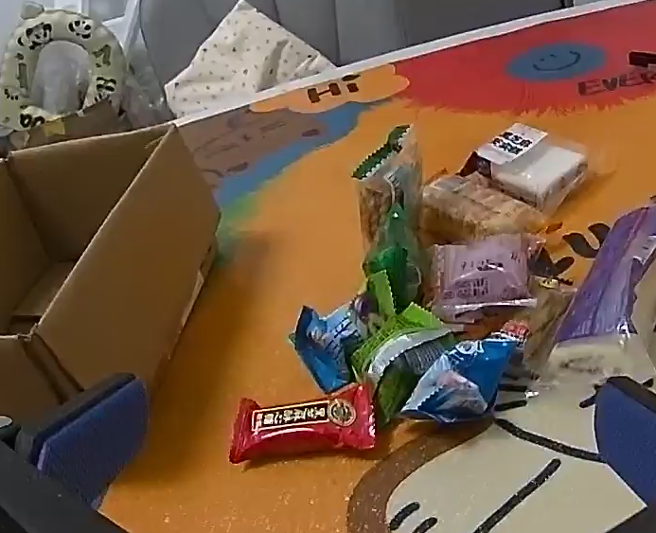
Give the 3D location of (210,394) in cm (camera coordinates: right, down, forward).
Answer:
(-6.5, 7.1, 38.3)

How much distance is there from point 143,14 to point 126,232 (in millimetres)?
930

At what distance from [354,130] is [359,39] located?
0.637 meters

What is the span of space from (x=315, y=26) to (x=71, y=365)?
1035 mm

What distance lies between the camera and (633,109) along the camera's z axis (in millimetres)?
504

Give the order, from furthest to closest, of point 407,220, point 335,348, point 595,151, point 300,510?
1. point 595,151
2. point 407,220
3. point 335,348
4. point 300,510

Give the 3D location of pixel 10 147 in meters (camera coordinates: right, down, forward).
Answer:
(-0.920, -0.329, 1.878)

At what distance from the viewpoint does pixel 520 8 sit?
6.904ft

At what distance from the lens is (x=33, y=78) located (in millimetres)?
1786

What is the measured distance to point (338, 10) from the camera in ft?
3.891

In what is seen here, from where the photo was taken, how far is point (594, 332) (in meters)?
0.301

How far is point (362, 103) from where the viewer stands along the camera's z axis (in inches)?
25.31

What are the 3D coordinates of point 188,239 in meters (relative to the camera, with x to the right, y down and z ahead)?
(-0.086, -0.016, 0.432)

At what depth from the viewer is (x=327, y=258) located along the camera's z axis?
457 millimetres

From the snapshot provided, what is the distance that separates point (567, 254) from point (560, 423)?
0.125 metres

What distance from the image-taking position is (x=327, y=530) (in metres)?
0.293

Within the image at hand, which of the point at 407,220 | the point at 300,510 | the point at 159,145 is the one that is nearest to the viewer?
the point at 300,510

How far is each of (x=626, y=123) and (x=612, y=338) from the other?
26.1 cm

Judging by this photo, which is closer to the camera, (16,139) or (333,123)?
(333,123)

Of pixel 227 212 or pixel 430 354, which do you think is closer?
pixel 430 354

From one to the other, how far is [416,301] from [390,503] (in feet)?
0.373

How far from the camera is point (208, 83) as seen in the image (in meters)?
1.180

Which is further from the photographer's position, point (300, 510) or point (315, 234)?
point (315, 234)
